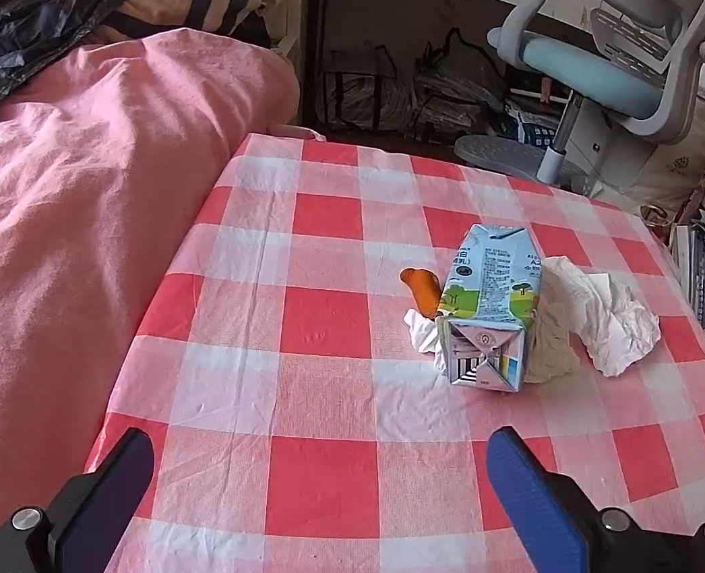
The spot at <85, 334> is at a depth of 0.21 m.
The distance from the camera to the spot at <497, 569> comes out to 0.17 m.
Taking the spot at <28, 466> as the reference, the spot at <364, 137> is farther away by 1.22 m.
